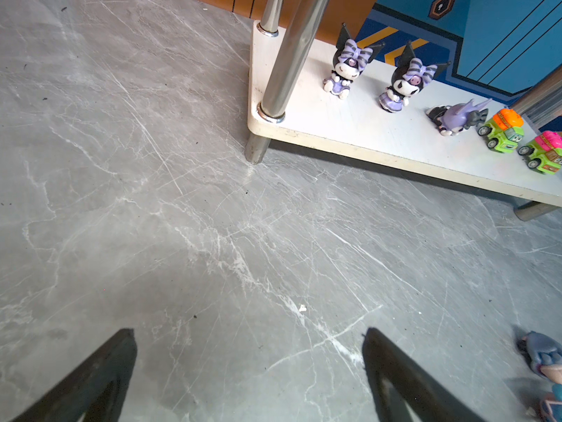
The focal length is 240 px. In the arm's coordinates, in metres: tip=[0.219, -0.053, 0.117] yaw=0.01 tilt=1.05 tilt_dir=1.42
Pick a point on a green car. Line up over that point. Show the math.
Green car: at (502, 139)
Spot straight below the gripper: (212, 351)
Gap right in the image: about 0.357 m
Gap up in the image: about 0.230 m
Image right, in the arm's axes = (cos(yaw), sin(yaw)) = (cos(0.01), sin(0.01)) = (1.000, 0.010)
Image up, in the arm's axes = (-sin(yaw), cos(yaw)) = (-0.010, 1.000)
Move = gap right * image right + gap up * image up = 0.357 * (1.000, 0.010) + 0.230 * (-0.010, 1.000) = (0.355, 0.234) m
New position = tip + move = (0.219, -0.053) + (0.355, 0.234) = (0.574, 0.181) m
Distance to move = sqrt(0.355^2 + 0.234^2) = 0.425 m
Lined up before moving (within 0.02 m)? 0.425 >= 0.02, so no
